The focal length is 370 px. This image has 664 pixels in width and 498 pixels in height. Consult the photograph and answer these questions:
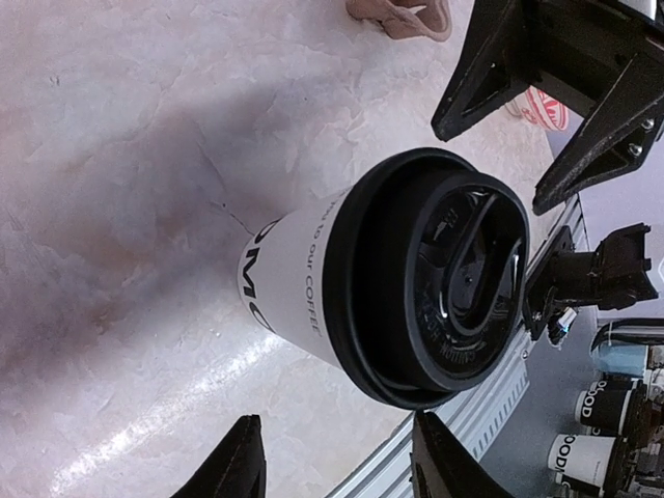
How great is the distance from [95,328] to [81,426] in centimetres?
5.2

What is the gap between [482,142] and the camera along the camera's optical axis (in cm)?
34.6

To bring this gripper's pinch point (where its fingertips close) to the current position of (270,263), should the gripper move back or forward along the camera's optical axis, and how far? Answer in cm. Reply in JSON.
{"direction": "forward", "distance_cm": 5.2}

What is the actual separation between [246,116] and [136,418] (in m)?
0.174

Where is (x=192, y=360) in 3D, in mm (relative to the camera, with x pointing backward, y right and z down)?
(-173, -72, 57)

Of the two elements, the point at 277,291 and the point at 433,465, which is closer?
the point at 433,465

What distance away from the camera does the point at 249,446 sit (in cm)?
8.0

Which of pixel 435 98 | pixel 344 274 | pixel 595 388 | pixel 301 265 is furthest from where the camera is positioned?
pixel 595 388

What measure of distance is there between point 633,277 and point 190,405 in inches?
16.64

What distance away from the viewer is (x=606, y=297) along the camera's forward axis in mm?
337

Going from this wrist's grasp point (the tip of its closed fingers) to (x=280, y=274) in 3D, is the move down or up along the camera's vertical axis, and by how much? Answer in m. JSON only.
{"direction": "up", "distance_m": 0.042}

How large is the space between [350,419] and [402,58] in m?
0.287

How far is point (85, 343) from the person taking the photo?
5.58 inches

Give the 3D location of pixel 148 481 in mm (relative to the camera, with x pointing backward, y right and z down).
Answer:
(-150, -98, 123)

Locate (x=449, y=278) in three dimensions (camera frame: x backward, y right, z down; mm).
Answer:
(-107, 35, 9)

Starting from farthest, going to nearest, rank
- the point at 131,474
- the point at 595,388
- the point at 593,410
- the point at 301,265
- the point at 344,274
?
the point at 595,388, the point at 593,410, the point at 131,474, the point at 301,265, the point at 344,274

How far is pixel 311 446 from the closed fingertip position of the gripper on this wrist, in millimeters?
139

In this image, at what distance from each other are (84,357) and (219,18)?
0.671ft

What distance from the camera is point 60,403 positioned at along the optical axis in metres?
0.130

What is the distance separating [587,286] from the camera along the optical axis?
36.2 centimetres

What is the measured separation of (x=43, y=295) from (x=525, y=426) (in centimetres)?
50.0

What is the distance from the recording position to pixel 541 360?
0.408 metres

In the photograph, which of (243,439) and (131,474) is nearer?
(243,439)

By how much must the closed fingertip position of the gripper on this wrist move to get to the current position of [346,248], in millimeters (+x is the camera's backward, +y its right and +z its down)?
(-4, 2, -51)

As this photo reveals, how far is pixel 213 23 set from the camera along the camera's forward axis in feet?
0.606

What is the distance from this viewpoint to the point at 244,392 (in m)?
0.188
